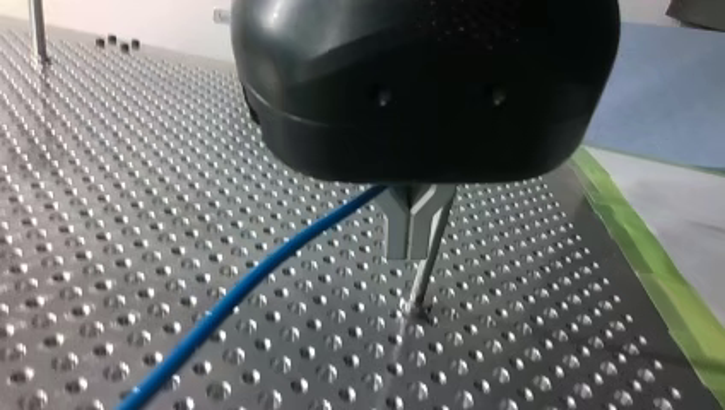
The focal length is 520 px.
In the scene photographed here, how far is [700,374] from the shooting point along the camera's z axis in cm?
27.3

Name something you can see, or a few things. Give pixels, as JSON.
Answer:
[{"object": "black housing", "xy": [428, 87]}, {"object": "grey forked clip", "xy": [414, 224]}]

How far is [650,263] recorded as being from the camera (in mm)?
382

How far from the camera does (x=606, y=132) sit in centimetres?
73.4

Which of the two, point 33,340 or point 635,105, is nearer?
point 33,340

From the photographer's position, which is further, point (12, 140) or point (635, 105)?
point (635, 105)

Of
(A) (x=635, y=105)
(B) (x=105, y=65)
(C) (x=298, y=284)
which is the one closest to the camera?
(C) (x=298, y=284)

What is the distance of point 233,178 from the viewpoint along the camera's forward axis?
374 millimetres

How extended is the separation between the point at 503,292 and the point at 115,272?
21.1cm

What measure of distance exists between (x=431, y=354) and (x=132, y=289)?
0.474ft

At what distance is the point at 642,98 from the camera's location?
815 millimetres

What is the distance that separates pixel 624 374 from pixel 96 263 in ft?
0.883

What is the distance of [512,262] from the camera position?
345 mm

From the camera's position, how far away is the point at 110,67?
1.811 feet

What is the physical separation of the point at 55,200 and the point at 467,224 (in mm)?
266

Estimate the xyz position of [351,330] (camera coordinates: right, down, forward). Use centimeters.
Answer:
(-0.8, 5.3, 25.3)

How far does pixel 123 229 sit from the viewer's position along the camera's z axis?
29.0 centimetres

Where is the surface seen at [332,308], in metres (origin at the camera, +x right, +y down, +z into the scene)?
(-0.018, 0.044, 0.263)
